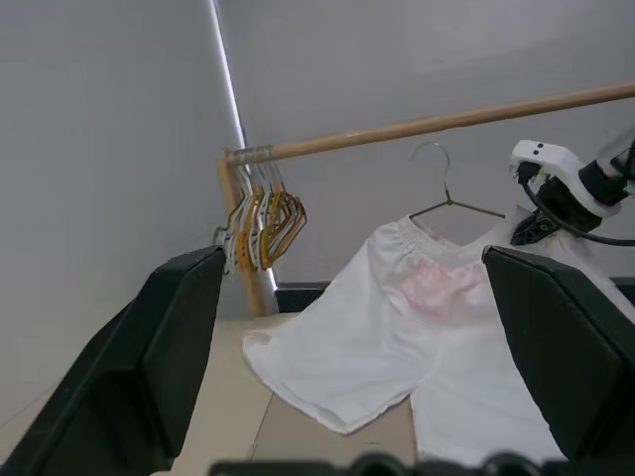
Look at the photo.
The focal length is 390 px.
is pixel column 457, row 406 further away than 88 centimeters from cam No
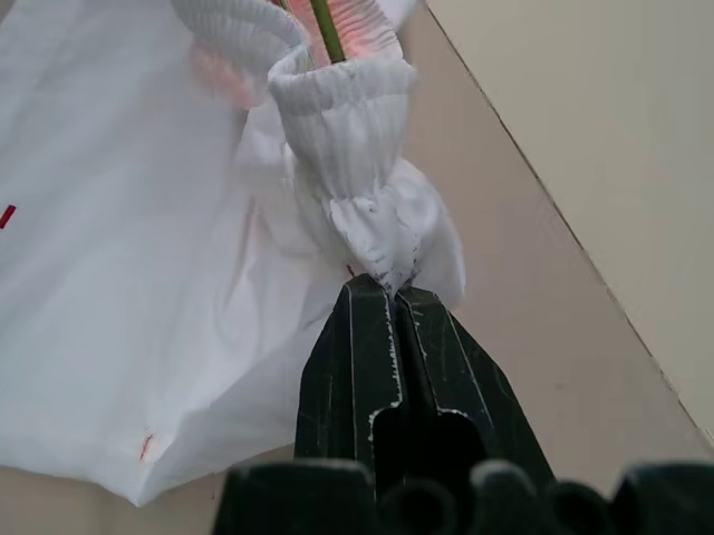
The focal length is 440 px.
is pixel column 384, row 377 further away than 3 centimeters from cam Yes
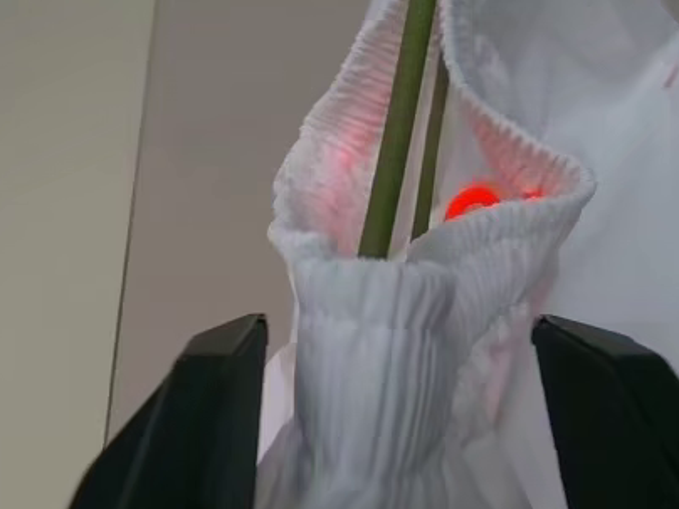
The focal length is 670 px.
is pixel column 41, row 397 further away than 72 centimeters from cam No
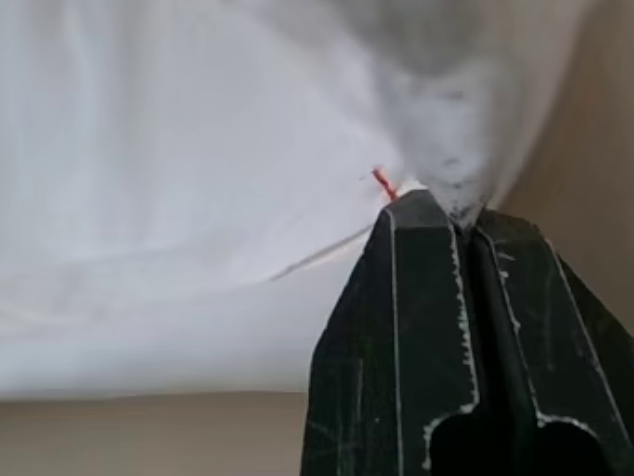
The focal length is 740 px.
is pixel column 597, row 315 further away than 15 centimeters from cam No
